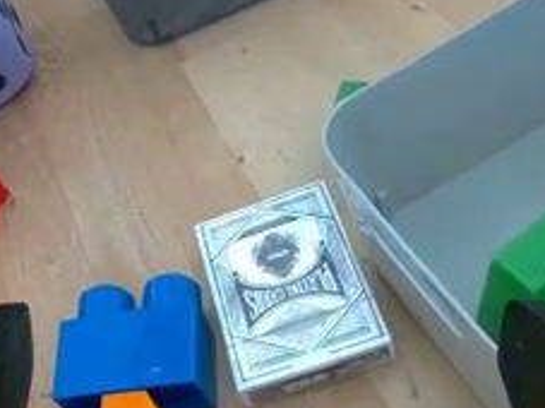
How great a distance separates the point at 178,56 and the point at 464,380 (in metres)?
0.26

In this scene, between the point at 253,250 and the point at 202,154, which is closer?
the point at 253,250

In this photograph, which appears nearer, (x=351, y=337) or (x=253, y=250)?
(x=351, y=337)

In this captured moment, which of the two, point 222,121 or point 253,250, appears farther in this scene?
point 222,121

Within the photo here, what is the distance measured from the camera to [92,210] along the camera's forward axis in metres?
0.42

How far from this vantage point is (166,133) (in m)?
0.44

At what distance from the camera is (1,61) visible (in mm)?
461

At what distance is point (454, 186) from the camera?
0.37m

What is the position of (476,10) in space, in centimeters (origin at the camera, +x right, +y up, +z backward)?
(11.1, 10.7, -44.3)

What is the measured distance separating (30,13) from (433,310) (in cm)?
38.6

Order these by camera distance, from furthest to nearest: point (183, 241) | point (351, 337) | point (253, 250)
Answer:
point (183, 241)
point (253, 250)
point (351, 337)

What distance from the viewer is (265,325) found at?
33.1 centimetres

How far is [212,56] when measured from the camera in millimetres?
469

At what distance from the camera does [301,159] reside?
40.6 cm

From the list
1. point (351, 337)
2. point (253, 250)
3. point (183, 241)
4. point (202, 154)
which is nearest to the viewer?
point (351, 337)

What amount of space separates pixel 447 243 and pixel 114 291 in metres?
0.15

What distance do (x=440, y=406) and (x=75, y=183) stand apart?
231 millimetres

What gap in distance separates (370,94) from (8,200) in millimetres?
229

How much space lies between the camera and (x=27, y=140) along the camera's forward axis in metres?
0.46

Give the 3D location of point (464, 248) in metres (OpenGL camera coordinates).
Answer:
(0.083, -0.020, -0.352)

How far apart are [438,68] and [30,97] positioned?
27.5 cm

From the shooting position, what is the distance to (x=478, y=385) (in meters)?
0.30

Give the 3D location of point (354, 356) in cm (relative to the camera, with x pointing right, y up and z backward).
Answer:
(3.2, -6.1, -31.8)
